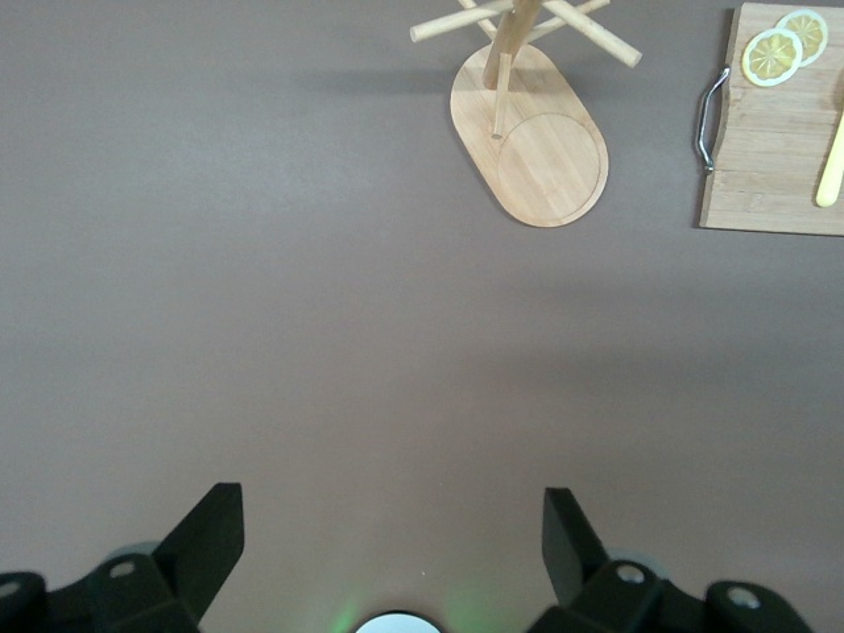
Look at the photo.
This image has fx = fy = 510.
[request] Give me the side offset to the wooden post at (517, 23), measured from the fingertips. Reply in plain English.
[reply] Roughly 7.8 cm to the right.
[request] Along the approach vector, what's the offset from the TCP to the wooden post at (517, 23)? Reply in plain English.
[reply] Approx. 23.8 cm.
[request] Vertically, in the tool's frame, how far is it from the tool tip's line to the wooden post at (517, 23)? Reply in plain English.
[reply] Target offset 26.5 cm up.
